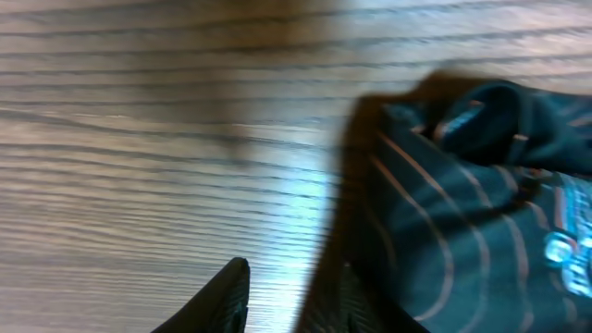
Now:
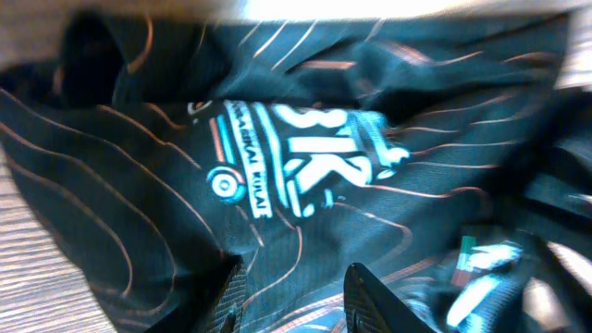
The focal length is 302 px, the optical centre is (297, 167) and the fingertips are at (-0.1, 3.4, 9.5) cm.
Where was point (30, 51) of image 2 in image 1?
[381, 87]
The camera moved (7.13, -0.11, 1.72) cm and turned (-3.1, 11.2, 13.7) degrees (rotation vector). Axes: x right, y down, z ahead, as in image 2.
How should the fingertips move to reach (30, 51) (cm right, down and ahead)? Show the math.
Match in image 1: (381, 87)
Lens distortion: small
Without the rotation = (381, 87) rotated by (3.1, -11.2, -13.7) degrees = (299, 61)
Disparity in x = 299 - 30 = 269 px
Pixels from centre = 299 - 297 = 2 px
Depth = (focal length × move right - pixels from centre × move ahead) / disparity = (302 × 7.13 - 2 × 1.72) / 269 = (2153.26 - 3.44) / 269 = 2149.82 / 269 = 8.0 cm
Right of the camera = (x - centre x) × depth / focal length = (30 - 297) × 8.0 / 302 = -7.1 cm
Down from the camera = (y - centre y) × depth / focal length = (51 - 167) × 8.0 / 302 = -3.1 cm
From the fingertips = (right, down, depth) - fingertips = (-7.1, -3.1, 8.0) - (-0.1, 3.4, 9.5) = (-7.0, -6.5, -1.5) cm
Between the fingers? no
